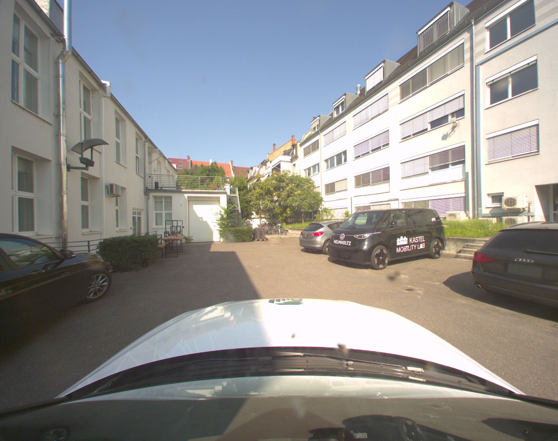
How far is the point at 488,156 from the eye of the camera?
11605 mm

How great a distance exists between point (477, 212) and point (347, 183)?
11.5 m

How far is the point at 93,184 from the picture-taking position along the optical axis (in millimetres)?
9407

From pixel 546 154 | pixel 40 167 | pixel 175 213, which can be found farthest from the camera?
pixel 175 213

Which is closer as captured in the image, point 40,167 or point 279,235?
point 40,167

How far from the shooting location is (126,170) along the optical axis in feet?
40.2

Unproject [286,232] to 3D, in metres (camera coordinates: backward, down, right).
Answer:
(-20.28, 1.31, 0.31)

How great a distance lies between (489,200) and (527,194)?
4.98ft

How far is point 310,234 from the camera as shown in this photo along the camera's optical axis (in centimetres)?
946

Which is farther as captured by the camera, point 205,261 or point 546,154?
point 546,154

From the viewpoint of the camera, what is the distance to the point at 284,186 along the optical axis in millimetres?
26172

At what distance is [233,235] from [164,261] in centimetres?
727

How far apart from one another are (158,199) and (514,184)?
72.4 ft

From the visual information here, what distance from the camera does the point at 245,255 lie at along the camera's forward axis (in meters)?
9.03

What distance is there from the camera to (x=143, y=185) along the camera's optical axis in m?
14.9

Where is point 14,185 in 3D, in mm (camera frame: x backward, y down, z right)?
(-5496, -870, -7076)

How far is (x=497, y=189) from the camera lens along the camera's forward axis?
11.2 m

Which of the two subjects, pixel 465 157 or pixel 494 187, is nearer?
pixel 494 187

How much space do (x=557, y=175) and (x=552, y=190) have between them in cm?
266

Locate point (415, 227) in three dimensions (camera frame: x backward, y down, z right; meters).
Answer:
(-7.21, 0.28, 4.57)

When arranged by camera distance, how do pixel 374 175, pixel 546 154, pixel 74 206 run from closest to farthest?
pixel 74 206 < pixel 546 154 < pixel 374 175

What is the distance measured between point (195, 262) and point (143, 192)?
10.6 metres

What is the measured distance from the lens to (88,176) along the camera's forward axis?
9113 millimetres
